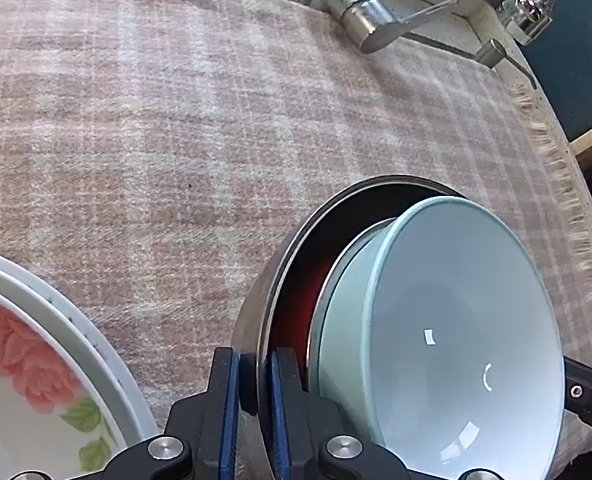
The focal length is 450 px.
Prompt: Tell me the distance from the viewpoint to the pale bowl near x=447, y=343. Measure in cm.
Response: 15.2 centimetres, roughly.

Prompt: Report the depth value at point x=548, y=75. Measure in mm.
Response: Its depth is about 532 millimetres.

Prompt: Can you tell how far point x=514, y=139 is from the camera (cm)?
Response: It's 44.8 centimetres away.

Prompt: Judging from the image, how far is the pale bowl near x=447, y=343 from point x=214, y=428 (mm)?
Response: The distance is about 99 millimetres.

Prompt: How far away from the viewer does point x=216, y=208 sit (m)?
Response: The camera is 0.237 metres from point x=216, y=208.

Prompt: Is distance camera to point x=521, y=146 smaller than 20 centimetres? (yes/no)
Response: No.

